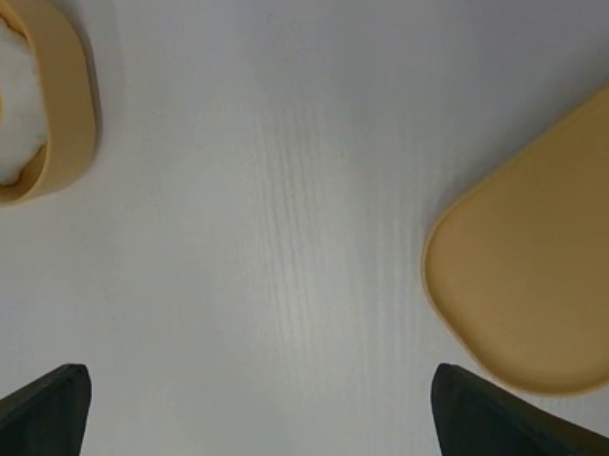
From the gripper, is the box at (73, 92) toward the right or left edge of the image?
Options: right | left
left

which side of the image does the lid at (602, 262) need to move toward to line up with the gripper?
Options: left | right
left

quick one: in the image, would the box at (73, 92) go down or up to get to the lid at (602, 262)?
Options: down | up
down

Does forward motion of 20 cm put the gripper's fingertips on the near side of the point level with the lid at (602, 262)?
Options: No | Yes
No

